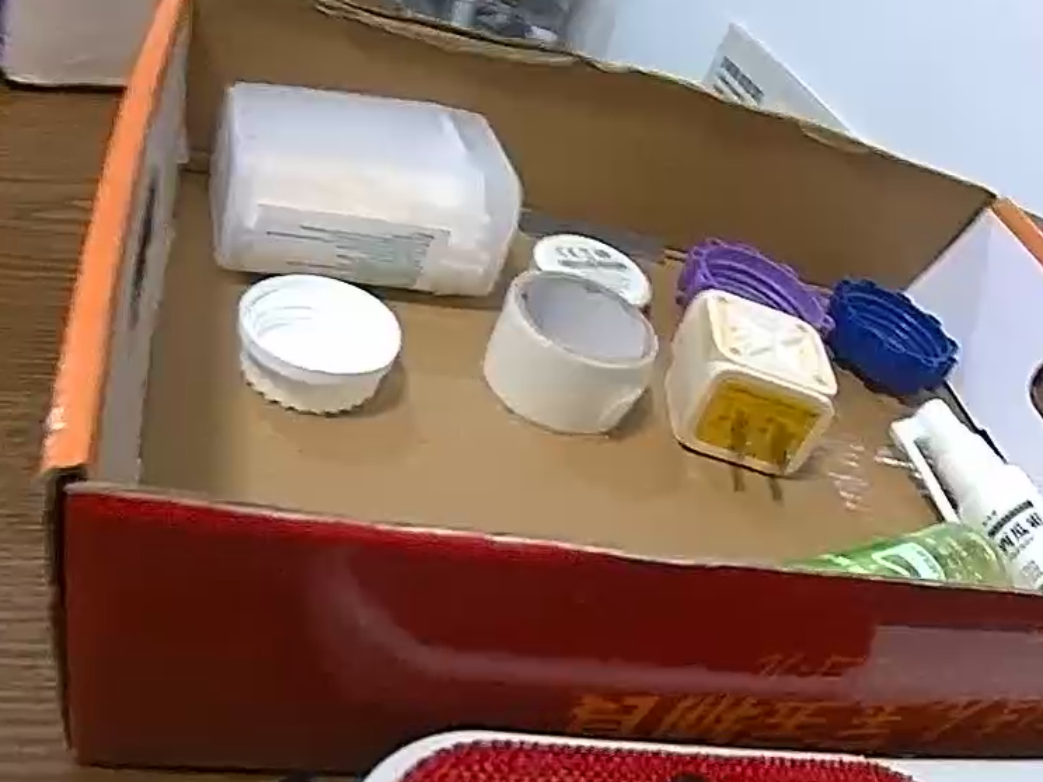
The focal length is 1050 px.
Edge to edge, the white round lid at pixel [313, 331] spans 4.1cm.
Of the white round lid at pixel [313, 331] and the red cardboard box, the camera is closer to the red cardboard box.
